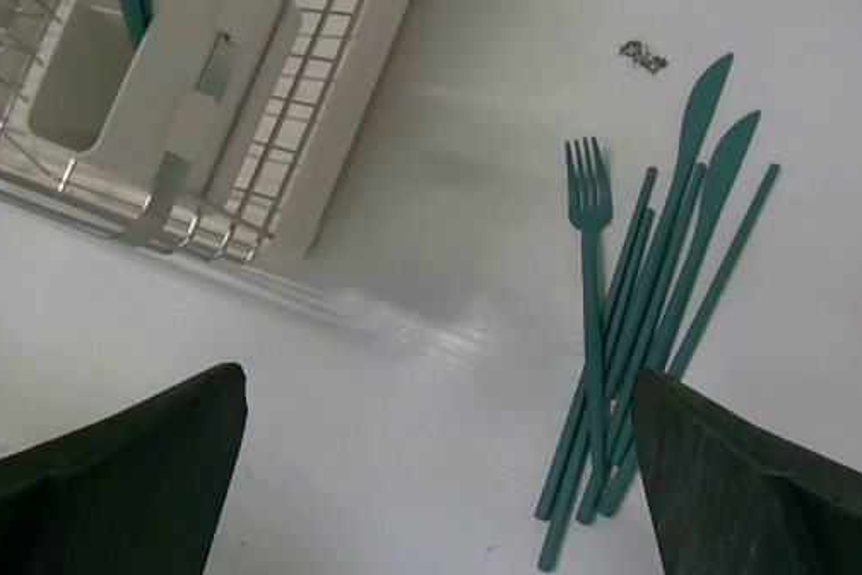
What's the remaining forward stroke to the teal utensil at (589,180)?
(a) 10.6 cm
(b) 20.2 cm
b
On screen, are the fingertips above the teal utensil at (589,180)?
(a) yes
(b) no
b
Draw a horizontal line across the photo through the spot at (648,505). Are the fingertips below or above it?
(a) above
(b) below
a
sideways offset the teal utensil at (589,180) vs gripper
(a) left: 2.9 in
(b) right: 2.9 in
b
